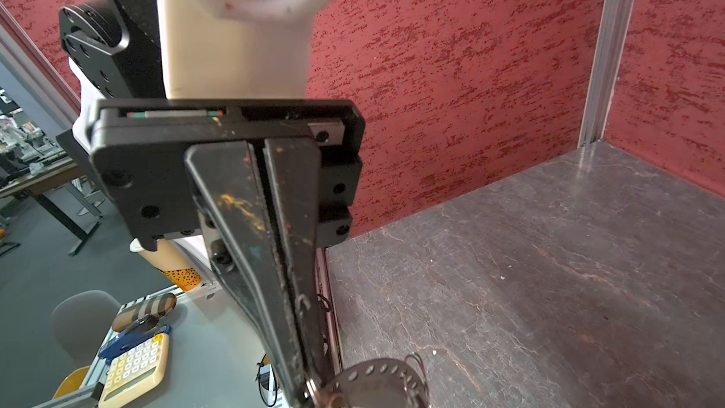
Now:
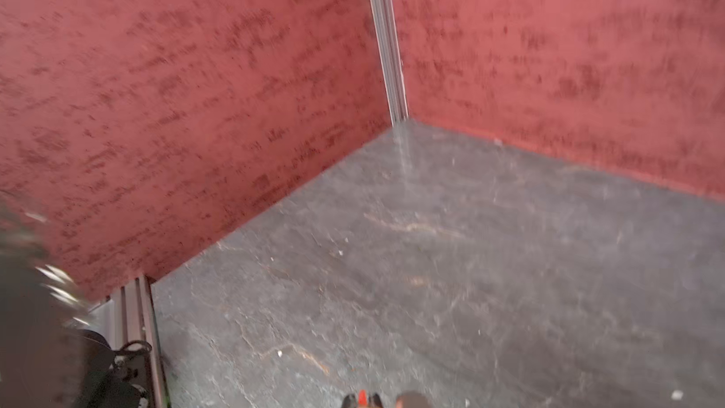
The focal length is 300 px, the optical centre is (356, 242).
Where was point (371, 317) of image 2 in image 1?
[528, 355]
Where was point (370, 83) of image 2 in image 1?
[569, 97]
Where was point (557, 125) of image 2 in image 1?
out of view
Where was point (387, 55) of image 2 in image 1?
[602, 69]
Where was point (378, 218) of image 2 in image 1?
[549, 254]
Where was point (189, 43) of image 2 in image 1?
[409, 54]
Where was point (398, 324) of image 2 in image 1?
[558, 374]
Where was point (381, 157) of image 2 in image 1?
[561, 184]
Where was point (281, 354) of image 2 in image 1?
[436, 353]
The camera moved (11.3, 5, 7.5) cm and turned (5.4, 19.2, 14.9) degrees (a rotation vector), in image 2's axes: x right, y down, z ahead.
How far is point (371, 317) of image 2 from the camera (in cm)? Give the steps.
Same point in image 1: (528, 355)
Lens distortion: small, but non-square pixels can throw off triangulation
Estimated depth ≈ 41.4 cm
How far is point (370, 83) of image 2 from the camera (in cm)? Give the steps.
Same point in image 1: (569, 97)
Lens distortion: small, but non-square pixels can throw off triangulation
Estimated depth ≈ 76.5 cm
